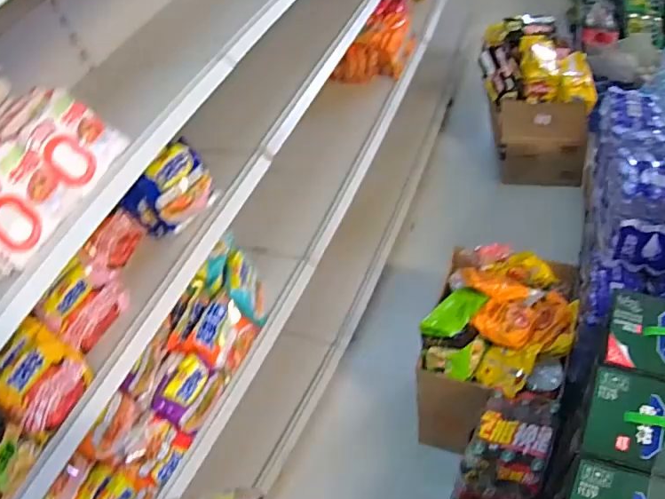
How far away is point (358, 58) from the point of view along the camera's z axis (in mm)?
1934

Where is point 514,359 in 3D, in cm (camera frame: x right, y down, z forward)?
(43.1, 24.1, 120.0)

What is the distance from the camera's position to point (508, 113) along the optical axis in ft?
6.732

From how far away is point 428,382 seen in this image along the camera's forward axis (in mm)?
1328

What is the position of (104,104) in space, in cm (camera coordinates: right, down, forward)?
(-52.4, -35.3, 118.0)

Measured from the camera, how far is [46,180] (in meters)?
0.710

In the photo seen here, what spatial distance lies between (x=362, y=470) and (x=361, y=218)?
0.958 meters

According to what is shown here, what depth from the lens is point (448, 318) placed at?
4.228 ft

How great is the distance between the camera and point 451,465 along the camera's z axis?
4.988 ft

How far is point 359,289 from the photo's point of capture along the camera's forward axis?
6.284 feet

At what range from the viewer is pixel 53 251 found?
0.698 metres

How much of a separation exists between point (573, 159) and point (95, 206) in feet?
6.507

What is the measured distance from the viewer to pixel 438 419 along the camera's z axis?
142.6 centimetres

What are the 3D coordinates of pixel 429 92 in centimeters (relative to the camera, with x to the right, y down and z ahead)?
(50.3, -75.3, 257.5)
